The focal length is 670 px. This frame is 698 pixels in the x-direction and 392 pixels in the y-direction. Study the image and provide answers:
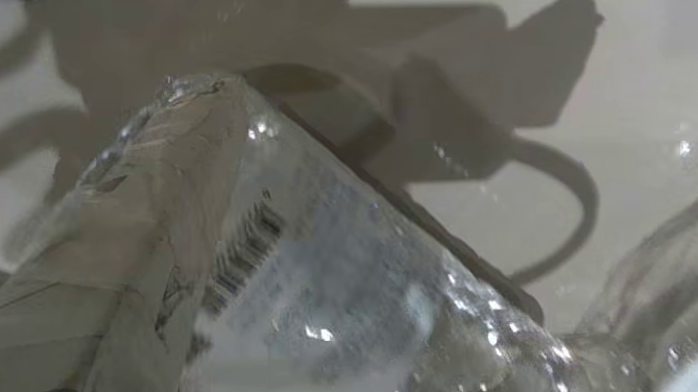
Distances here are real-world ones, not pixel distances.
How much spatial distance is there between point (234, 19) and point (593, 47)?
0.098 meters

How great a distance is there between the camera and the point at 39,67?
7.42 inches

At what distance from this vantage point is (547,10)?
0.573ft

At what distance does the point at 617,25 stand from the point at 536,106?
3.2cm

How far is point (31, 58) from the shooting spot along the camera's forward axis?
18.7 centimetres

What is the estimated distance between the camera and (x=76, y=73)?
189 millimetres

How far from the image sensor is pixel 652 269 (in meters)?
0.217

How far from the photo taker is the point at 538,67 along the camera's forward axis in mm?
183

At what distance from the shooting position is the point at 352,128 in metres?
0.194

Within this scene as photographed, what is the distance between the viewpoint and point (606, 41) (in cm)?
17.8

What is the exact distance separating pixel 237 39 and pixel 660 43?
117 millimetres

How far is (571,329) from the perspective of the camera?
0.228 m

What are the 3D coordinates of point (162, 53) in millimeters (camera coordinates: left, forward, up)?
(49, 185, 38)

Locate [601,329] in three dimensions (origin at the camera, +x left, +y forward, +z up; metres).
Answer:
(-0.088, 0.226, -0.047)

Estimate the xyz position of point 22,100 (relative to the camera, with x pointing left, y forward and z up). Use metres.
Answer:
(0.087, 0.194, 0.026)
